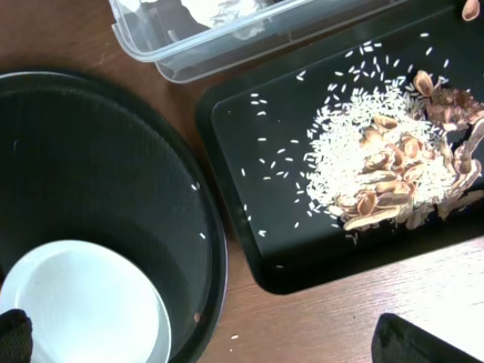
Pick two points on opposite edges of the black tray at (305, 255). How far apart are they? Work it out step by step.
Actual size ≈ 19.8 cm
Edges: (341, 33), (408, 256)
Apparent size = √((408 − 341)² + (256 − 33)²) = 233 px
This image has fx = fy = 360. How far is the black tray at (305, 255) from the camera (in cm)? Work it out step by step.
Depth = focal length × actual size / apparent size = 360 × 19.8 / 233 = 30.6 cm
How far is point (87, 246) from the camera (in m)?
0.357
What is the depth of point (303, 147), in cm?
32.2
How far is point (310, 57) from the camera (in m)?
0.308
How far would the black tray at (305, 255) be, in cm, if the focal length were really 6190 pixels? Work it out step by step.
Depth = focal length × actual size / apparent size = 6190 × 19.8 / 233 = 526.0 cm
